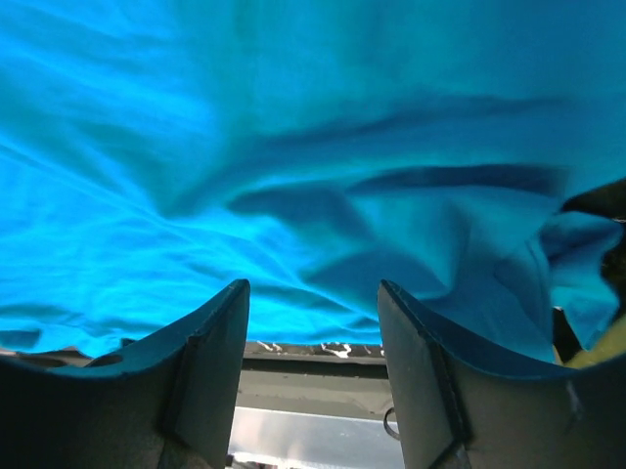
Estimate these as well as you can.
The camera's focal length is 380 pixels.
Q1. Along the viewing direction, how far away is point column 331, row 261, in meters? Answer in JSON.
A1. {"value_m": 0.185}

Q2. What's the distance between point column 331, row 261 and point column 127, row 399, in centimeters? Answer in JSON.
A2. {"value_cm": 13.5}

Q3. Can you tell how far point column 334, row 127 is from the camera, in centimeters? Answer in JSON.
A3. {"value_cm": 14.4}

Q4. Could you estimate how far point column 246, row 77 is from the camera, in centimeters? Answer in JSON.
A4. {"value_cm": 13.6}

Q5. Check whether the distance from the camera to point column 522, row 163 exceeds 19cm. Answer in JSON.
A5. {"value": false}

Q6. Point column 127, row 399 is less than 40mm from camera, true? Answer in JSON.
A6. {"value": false}

